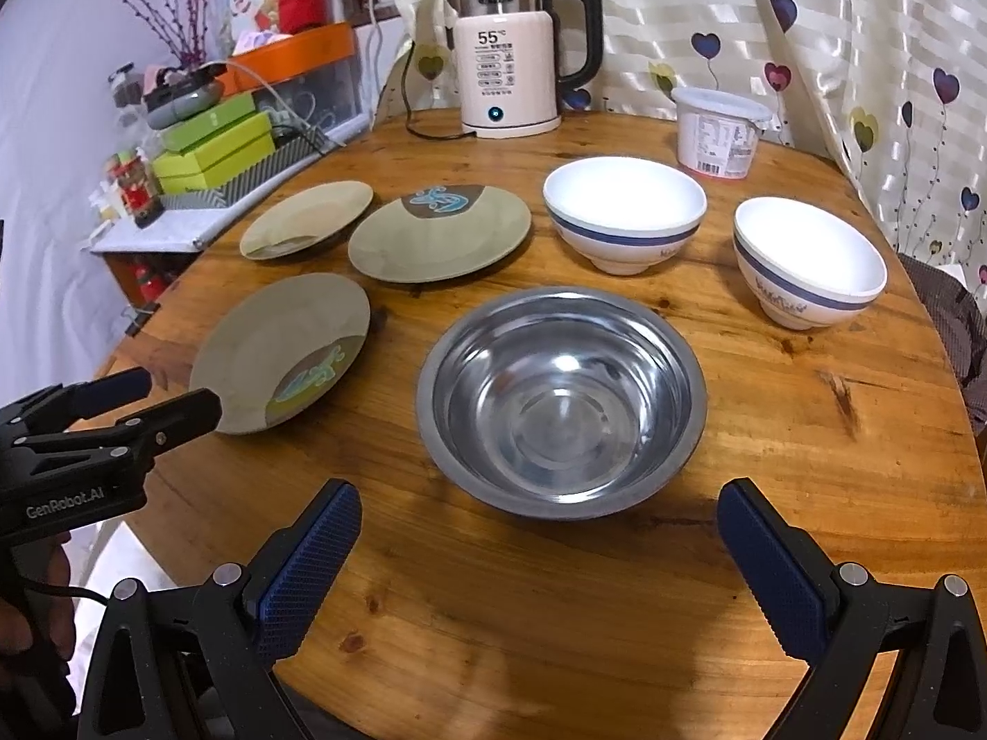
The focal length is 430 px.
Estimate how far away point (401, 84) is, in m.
0.580
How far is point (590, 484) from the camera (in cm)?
19.4
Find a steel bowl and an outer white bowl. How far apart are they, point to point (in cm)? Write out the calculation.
Steel bowl: at (562, 402), depth ≈ 22.6 cm
Outer white bowl: at (835, 264), depth ≈ 24.8 cm
Gap across the image ≈ 22.2 cm
Depth gap = 24.8 - 22.6 = 2.2 cm
Distance = sqrt(gap across the image^2 + depth gap^2) = sqrt(22.2^2 + 2.2^2) = 22.3 cm
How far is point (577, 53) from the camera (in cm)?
50.5
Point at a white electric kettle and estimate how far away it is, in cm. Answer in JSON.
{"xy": [508, 26], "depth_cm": 41.4}
